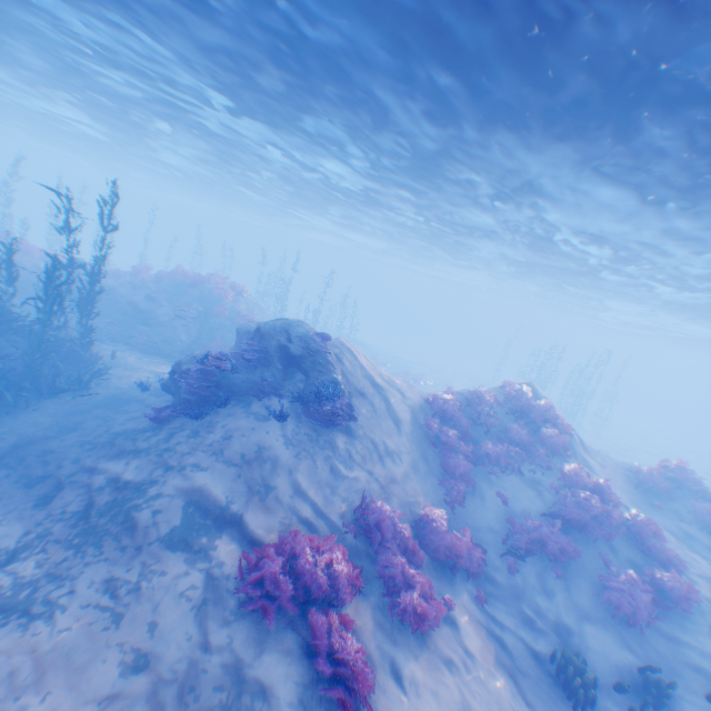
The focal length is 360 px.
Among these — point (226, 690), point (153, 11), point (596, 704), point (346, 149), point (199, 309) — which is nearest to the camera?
point (226, 690)

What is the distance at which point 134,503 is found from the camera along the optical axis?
7719mm

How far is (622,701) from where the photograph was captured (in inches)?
327

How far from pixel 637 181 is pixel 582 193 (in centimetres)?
224

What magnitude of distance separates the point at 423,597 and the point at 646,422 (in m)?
67.4

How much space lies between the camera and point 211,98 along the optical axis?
16.2 metres

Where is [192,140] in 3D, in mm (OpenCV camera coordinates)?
(-10988, -14512, 24000)

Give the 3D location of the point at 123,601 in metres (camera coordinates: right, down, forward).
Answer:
(-3.97, 4.22, 6.09)

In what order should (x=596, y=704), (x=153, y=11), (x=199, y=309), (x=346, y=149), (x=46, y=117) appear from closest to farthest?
(x=596, y=704) → (x=153, y=11) → (x=346, y=149) → (x=199, y=309) → (x=46, y=117)

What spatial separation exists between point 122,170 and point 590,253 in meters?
58.5

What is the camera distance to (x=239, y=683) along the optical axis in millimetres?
5457

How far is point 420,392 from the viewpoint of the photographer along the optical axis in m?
14.2

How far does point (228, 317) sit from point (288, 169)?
10.8 m

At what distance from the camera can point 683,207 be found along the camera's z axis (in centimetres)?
1288

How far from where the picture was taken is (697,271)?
19.1 m

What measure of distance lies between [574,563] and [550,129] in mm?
13165

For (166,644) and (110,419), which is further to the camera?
(110,419)

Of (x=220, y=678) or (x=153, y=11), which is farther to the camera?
(x=153, y=11)

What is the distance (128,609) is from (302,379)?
6958mm

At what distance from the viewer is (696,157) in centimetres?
998

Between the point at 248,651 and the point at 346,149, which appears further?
the point at 346,149

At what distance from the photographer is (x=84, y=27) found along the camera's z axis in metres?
13.3

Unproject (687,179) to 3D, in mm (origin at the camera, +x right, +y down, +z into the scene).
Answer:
(10399, -5522, 11148)
